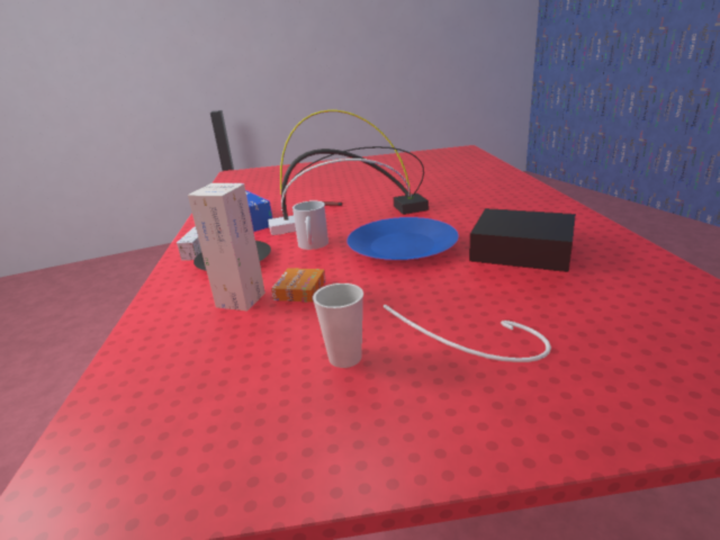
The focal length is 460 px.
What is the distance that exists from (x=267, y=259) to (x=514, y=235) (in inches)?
21.21

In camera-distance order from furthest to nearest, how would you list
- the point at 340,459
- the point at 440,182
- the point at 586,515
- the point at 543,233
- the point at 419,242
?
the point at 440,182
the point at 586,515
the point at 419,242
the point at 543,233
the point at 340,459

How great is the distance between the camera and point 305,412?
59.9cm

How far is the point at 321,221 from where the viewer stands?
3.500 feet

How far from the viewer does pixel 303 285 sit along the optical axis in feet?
2.84

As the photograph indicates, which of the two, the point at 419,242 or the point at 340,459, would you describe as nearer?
the point at 340,459

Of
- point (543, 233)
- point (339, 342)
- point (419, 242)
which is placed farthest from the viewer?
point (419, 242)

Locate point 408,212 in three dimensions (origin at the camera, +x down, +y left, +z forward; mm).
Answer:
(-157, -133, 1248)

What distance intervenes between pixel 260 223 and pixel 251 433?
0.74m

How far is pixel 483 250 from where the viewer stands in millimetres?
935

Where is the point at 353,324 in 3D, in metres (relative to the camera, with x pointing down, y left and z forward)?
(0.076, 0.009, 0.641)

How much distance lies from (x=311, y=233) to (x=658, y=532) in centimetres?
113.0

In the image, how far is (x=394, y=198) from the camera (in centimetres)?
129.2

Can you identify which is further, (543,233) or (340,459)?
(543,233)

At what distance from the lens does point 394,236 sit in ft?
3.62

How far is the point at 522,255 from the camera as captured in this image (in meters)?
0.91

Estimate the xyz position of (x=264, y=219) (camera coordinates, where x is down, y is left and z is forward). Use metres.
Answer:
(-0.133, 0.253, 1.227)

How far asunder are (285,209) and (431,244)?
39.2 cm

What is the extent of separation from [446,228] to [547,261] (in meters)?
0.26

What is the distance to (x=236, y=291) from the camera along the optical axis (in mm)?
834

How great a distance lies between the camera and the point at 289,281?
2.893 feet

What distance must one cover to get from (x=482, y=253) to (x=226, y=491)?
0.65m

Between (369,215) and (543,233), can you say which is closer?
(543,233)
